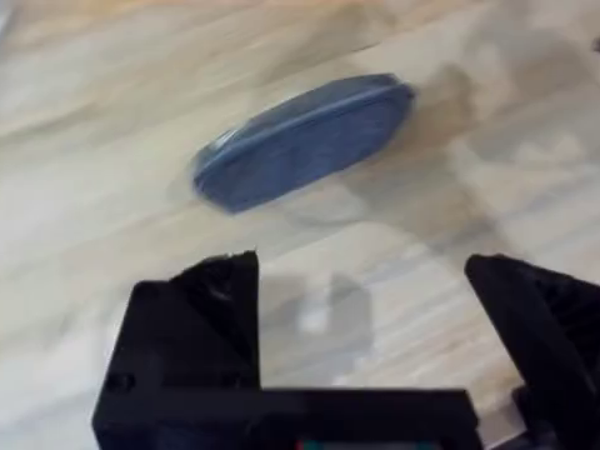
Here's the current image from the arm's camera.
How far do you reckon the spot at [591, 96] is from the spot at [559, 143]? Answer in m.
0.078 m
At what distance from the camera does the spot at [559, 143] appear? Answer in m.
0.565 m
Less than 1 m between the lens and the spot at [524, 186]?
yep
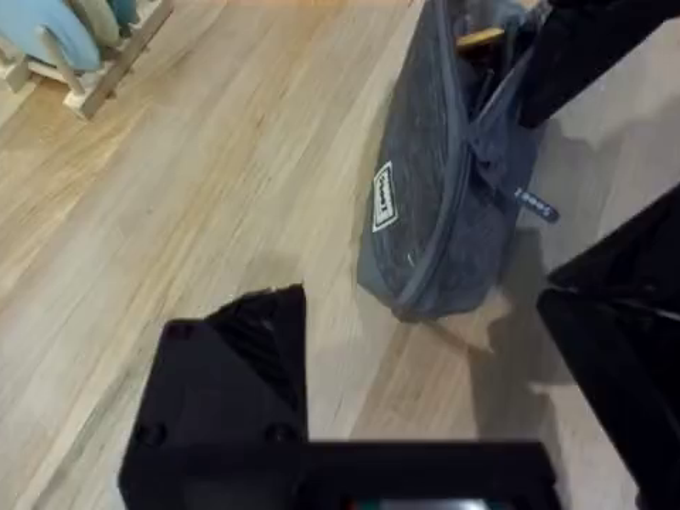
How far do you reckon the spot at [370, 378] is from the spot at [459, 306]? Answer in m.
0.065 m
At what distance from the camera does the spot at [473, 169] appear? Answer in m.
0.253 m
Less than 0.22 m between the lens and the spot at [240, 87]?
nope
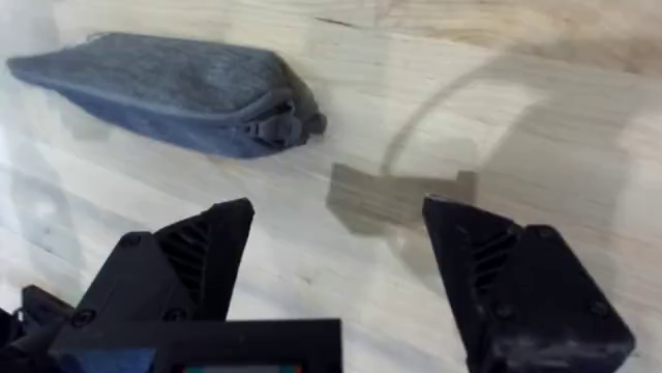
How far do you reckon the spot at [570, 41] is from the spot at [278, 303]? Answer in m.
0.299 m
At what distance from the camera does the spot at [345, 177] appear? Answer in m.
0.298 m
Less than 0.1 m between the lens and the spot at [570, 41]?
nope
